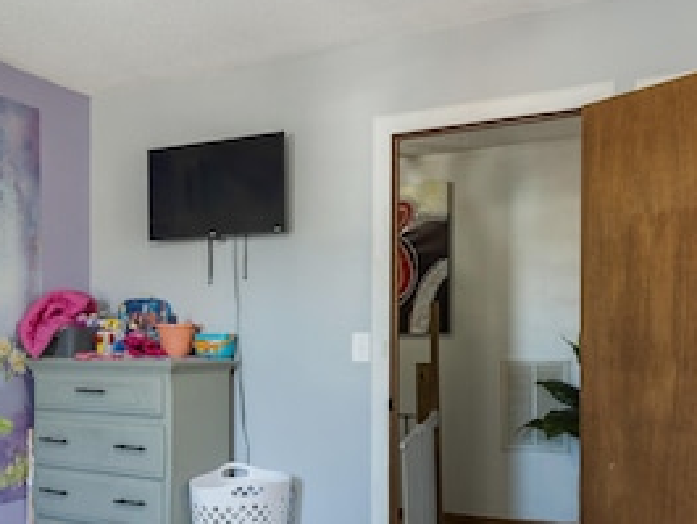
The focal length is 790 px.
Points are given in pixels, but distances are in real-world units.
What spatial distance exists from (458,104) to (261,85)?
872mm

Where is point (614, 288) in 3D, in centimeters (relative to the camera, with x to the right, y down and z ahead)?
(87, 9, 272)

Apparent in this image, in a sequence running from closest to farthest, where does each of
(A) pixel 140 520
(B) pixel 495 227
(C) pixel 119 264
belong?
(A) pixel 140 520 → (C) pixel 119 264 → (B) pixel 495 227

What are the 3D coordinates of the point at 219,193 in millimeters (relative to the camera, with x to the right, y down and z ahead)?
(-561, -287, 3367)

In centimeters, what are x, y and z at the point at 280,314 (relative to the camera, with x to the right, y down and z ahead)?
(-30, 23, 331)

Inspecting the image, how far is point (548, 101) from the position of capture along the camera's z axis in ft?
9.65

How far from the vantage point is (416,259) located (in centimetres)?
477

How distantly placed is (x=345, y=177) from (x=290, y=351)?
0.75 meters

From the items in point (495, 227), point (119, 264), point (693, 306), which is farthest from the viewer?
point (495, 227)

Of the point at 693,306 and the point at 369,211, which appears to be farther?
the point at 369,211

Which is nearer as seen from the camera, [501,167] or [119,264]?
[119,264]

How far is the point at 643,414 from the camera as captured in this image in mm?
2596

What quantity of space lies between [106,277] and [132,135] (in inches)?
26.7

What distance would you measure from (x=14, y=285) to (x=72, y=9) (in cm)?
119

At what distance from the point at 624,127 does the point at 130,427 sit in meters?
2.08

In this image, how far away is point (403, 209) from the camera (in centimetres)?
346

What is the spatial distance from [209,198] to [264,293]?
47 centimetres

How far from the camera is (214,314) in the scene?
3443mm

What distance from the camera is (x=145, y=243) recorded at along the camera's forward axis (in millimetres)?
3607

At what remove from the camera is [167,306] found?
3.51m

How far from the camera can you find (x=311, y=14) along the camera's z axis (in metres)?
2.94

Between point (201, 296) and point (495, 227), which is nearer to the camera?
point (201, 296)

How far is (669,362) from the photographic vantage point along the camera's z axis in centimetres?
253
